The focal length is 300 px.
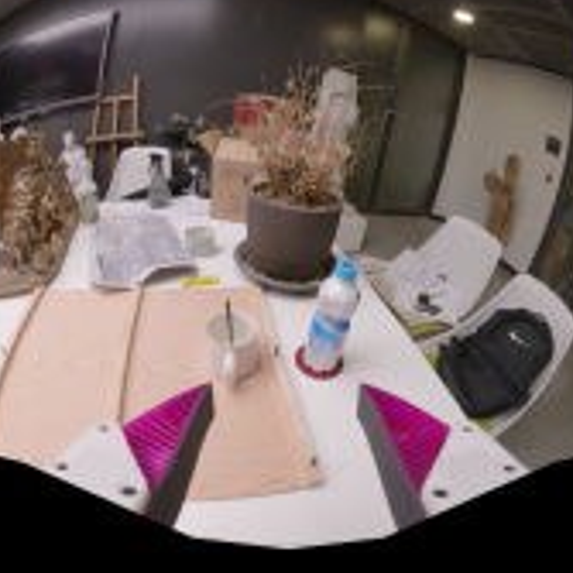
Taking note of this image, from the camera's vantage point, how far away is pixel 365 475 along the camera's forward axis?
36.0cm

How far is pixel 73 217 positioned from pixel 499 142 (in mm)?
4133

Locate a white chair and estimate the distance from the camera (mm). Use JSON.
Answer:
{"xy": [543, 300], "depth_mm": 787}

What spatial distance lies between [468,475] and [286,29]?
9.719 ft

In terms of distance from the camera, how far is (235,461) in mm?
359

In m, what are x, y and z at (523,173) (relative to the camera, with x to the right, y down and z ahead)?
(2.763, -1.292, 2.453)

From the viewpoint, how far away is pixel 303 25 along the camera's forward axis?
191.0 cm

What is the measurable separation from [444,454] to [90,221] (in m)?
1.07

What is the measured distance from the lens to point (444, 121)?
310.9cm

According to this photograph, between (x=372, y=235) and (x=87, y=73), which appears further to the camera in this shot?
(x=372, y=235)

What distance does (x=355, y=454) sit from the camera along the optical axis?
38.9 centimetres

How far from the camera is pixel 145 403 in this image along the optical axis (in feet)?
1.33

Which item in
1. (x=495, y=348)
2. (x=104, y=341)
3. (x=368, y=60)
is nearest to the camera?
(x=104, y=341)

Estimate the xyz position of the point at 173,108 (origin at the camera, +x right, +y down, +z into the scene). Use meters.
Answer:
(-0.956, -1.481, 2.051)

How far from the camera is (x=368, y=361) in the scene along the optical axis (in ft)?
1.82

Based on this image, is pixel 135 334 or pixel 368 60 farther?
pixel 368 60

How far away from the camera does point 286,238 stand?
2.102 ft

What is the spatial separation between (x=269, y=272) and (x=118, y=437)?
631 millimetres
